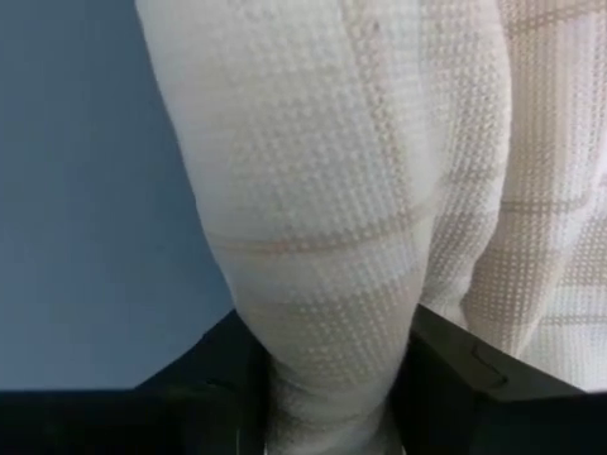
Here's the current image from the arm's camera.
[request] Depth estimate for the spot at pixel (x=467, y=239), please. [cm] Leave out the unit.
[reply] 9.7
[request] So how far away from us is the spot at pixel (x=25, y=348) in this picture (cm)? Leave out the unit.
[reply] 10.5
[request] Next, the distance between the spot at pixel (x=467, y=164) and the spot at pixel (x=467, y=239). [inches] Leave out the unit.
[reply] 0.7
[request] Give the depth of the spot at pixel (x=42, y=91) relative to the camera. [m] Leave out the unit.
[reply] 0.083
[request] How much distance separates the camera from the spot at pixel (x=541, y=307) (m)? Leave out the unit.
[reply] 0.108
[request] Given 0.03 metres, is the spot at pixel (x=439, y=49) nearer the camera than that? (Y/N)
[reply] N
